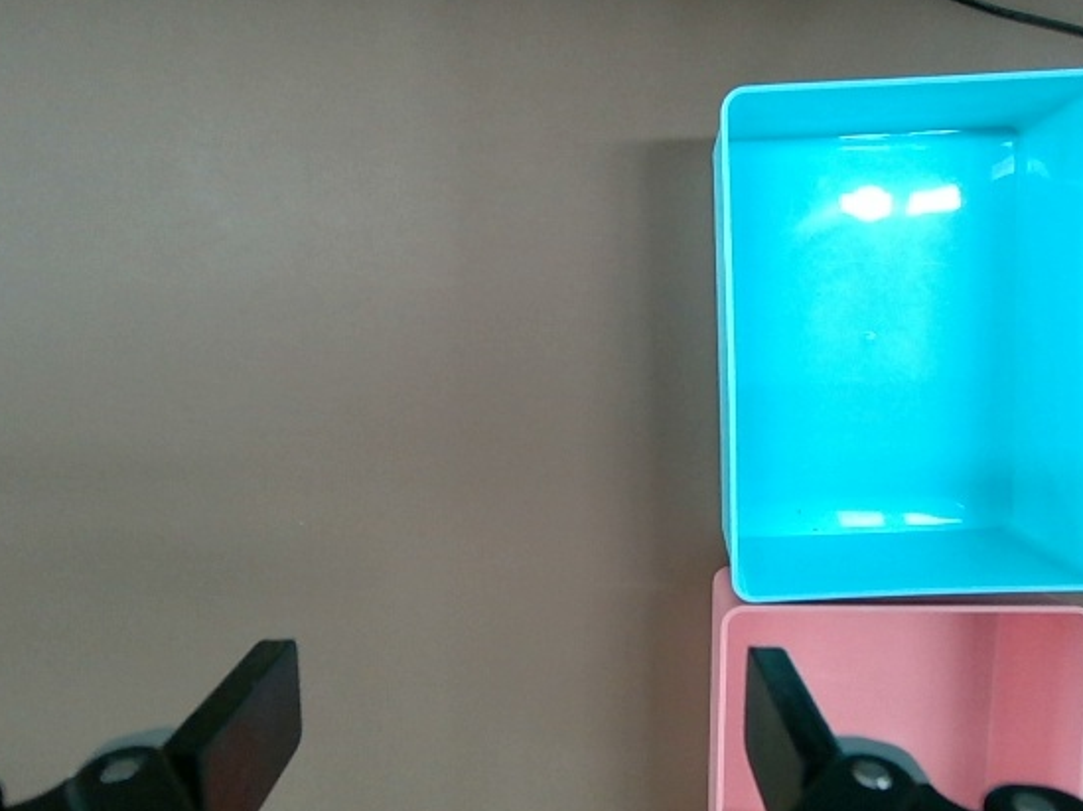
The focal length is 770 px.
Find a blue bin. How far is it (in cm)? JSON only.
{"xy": [920, 383], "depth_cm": 56.9}
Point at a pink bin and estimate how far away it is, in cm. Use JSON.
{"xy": [928, 738], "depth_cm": 59.5}
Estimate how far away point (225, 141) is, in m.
0.564
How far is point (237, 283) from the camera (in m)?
0.575
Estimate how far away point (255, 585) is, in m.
0.600
